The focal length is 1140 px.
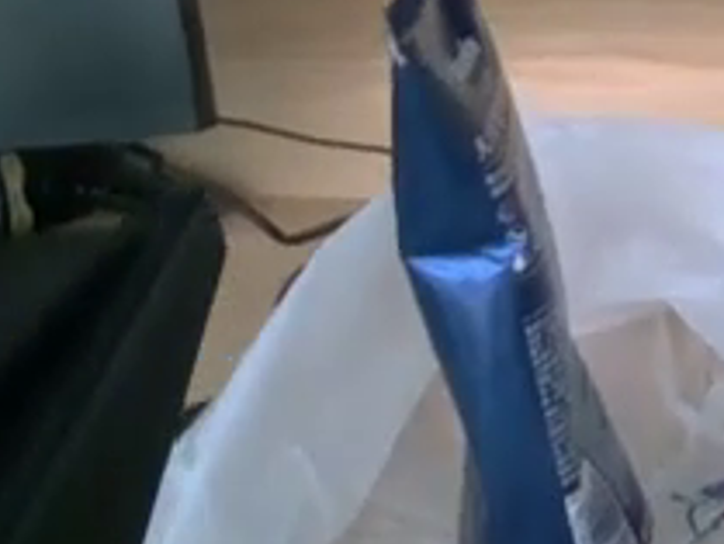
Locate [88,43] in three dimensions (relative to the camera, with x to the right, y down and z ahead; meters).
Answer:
(-0.124, -0.107, 0.565)

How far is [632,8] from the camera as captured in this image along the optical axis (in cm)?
53.6

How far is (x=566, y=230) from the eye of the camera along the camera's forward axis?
0.418 metres

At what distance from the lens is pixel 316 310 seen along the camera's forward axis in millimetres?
363

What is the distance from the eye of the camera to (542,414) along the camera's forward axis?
10.99 inches

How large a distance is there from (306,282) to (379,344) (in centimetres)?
4.3

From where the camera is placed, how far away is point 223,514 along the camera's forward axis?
0.324 meters

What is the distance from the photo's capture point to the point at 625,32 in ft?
1.785

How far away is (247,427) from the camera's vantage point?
33.9 cm

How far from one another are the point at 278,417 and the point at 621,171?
15.6 centimetres

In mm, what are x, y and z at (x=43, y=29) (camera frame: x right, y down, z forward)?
(-146, -115, 573)

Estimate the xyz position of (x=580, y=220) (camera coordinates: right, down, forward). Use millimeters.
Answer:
(81, -19, 416)

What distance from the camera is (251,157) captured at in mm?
704

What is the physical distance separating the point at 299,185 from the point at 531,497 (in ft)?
1.399

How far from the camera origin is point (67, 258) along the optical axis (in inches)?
28.20
